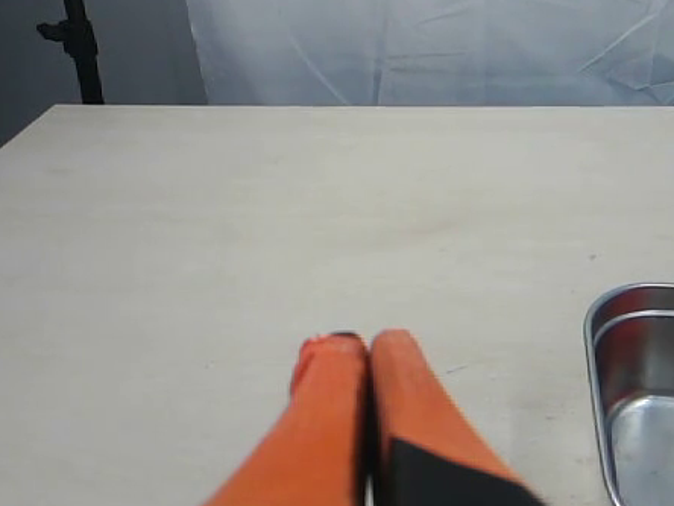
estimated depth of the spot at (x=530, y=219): 51 centimeters
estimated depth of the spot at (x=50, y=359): 44 centimeters
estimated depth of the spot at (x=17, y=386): 42 centimeters
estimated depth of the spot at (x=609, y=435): 36 centimeters
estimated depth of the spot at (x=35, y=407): 41 centimeters
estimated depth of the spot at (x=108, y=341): 44 centimeters
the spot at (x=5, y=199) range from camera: 59 centimeters
